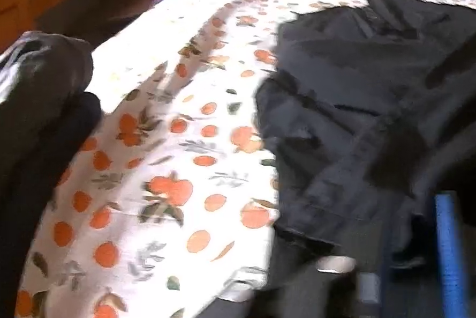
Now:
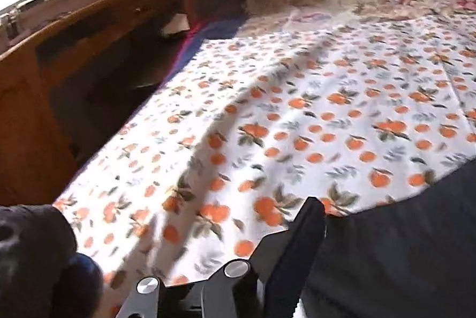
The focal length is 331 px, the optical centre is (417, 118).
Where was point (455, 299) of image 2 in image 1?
[411, 81]
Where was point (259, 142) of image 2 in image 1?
[253, 25]
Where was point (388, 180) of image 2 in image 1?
hidden
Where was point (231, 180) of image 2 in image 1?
[231, 43]
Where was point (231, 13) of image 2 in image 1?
out of view
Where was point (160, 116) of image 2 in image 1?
[156, 22]
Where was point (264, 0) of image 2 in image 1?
out of view
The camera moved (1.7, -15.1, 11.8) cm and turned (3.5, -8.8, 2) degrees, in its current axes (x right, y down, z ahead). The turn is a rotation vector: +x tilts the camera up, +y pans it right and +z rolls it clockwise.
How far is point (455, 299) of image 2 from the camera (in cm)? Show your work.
Match in image 1: (411, 81)
Lens distortion: too large to triangulate
Estimated depth ≈ 21.6 cm
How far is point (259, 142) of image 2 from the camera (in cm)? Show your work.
Match in image 1: (253, 25)
Lens distortion: too large to triangulate
Estimated depth ≈ 42.3 cm
